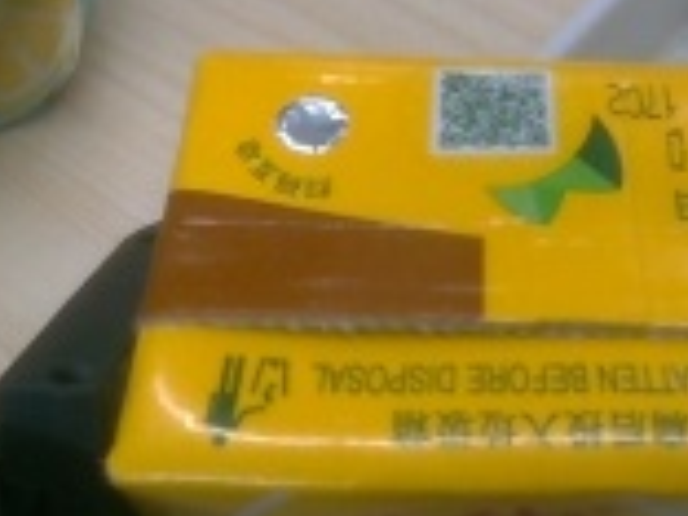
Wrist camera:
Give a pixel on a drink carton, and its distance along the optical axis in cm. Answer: column 571, row 341, 7 cm
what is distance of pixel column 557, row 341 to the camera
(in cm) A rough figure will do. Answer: 7
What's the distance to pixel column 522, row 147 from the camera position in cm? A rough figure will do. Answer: 7
